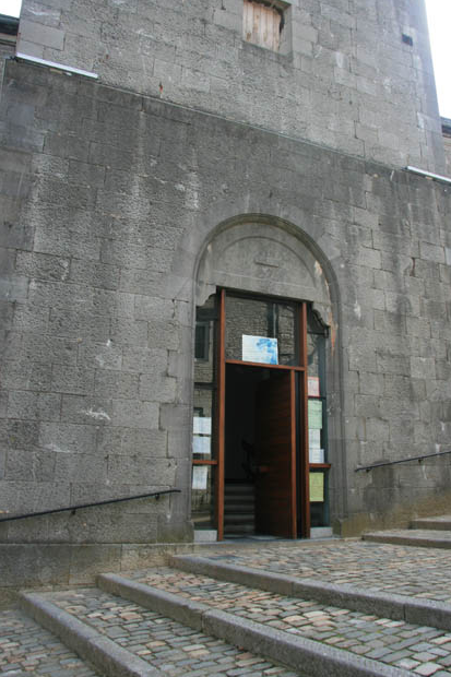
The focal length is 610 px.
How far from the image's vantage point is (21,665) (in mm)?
4393

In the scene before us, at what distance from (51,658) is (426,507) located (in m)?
6.22

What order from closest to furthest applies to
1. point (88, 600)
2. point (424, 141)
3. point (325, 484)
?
point (88, 600) → point (325, 484) → point (424, 141)

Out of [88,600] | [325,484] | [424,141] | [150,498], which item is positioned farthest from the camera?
[424,141]

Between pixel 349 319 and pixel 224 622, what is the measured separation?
5.53 meters

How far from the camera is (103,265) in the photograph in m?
7.41

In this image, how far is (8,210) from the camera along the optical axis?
7.08 metres

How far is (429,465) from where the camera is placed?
363 inches

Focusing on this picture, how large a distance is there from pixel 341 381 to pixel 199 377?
2.13 metres

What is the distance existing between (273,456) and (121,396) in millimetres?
2743

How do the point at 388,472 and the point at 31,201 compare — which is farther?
the point at 388,472

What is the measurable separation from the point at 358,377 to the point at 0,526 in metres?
5.10

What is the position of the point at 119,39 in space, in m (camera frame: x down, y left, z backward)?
(-4.09, 1.45, -8.35)

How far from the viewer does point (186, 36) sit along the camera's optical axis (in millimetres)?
8825

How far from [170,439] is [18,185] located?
11.5ft

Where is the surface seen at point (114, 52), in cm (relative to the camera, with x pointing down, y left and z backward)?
(-387, 151, -827)

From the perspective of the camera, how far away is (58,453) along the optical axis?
675 centimetres

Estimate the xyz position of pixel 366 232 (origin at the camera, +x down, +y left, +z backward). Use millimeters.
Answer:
(-1654, -2189, -9465)

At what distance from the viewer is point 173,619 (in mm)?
4979

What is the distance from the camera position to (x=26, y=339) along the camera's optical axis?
6.86 meters

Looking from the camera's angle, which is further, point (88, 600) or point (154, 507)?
point (154, 507)

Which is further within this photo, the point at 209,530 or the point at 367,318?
the point at 367,318

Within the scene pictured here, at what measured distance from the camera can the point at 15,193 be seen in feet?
23.5
